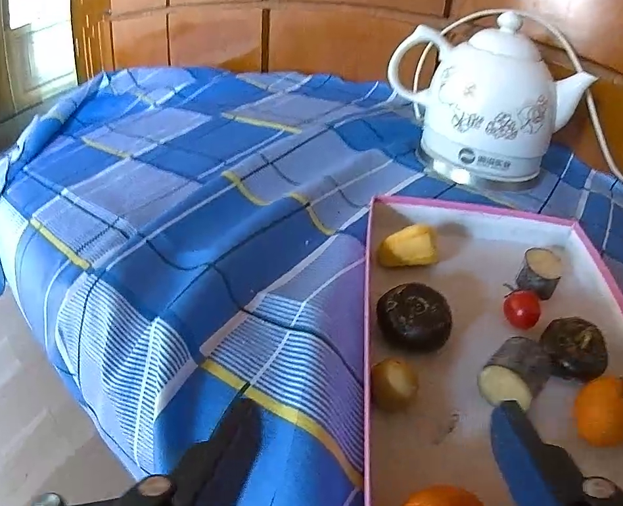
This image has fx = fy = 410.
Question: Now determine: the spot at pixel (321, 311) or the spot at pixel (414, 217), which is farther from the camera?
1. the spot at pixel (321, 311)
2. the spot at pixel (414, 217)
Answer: 2

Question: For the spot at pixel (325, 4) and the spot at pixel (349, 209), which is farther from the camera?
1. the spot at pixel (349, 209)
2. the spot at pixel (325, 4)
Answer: 2

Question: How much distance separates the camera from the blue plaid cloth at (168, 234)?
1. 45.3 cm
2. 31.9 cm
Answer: 2

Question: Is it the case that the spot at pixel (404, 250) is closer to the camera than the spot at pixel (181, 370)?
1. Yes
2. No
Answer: 2

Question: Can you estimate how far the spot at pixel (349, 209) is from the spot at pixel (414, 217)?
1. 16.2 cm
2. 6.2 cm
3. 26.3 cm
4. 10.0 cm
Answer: 2

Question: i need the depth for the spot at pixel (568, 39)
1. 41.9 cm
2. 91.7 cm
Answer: 1

